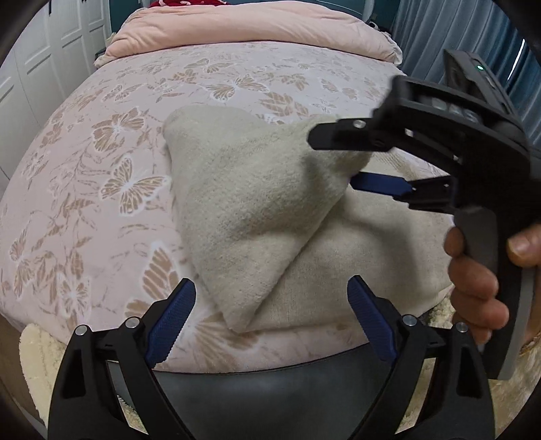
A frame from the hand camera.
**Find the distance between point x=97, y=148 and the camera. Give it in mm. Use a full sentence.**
Point x=97, y=148 has a depth from the camera of 262 mm.

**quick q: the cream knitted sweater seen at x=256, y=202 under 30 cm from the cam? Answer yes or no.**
yes

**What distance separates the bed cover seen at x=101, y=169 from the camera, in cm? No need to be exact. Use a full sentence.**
In camera coordinates, the bed cover seen at x=101, y=169 has a depth of 24 cm.

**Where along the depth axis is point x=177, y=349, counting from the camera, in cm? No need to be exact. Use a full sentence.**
The distance from the camera to point x=177, y=349 is 16 cm.

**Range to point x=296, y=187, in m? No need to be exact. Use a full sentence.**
The estimated depth of point x=296, y=187 from the camera is 0.15 m.

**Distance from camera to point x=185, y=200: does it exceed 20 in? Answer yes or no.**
no

